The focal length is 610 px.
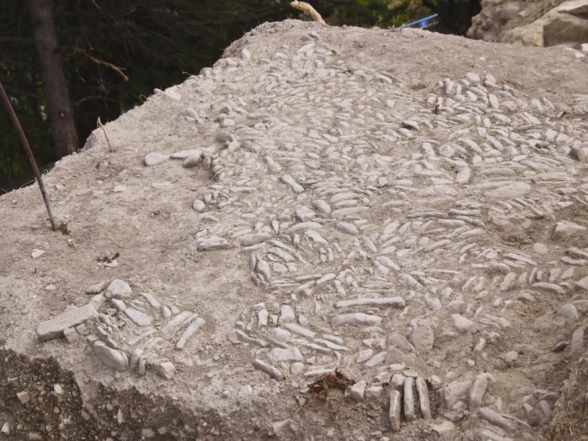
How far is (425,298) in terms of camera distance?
3576 mm

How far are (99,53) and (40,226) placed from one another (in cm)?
601

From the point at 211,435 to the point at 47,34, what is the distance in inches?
296

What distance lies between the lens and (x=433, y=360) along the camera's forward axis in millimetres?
3194

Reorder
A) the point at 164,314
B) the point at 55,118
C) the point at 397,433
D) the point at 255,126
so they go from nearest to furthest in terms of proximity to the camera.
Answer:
the point at 397,433
the point at 164,314
the point at 255,126
the point at 55,118

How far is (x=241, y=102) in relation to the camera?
234 inches

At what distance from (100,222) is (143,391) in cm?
176

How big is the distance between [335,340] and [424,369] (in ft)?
1.70

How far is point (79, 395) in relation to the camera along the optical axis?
3.45 meters

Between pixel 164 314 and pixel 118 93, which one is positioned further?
pixel 118 93

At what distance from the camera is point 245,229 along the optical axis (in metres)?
4.36

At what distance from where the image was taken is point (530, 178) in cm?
441

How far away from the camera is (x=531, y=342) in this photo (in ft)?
10.5

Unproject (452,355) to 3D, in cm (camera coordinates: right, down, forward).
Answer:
(83, 71, 321)

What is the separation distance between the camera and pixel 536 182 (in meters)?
4.36

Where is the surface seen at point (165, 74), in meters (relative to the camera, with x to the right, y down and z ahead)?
(-2.12, -2.42, 10.18)

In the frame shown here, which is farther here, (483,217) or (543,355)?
(483,217)

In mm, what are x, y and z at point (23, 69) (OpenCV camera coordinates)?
(-4298, -2407, 9802)

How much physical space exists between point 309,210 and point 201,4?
6423 mm

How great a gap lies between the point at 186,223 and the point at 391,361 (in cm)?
199

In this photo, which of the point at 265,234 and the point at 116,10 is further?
the point at 116,10

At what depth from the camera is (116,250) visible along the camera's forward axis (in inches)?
172

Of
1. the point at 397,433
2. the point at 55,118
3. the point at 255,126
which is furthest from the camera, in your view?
the point at 55,118
